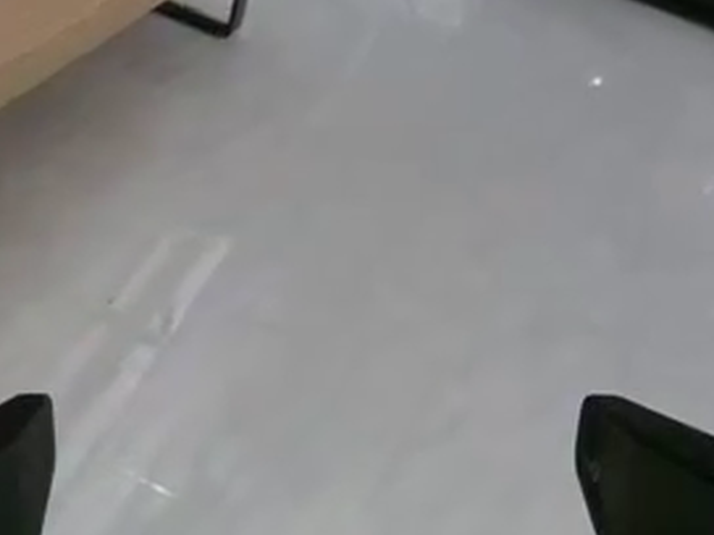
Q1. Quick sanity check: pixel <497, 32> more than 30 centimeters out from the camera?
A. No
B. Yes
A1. B

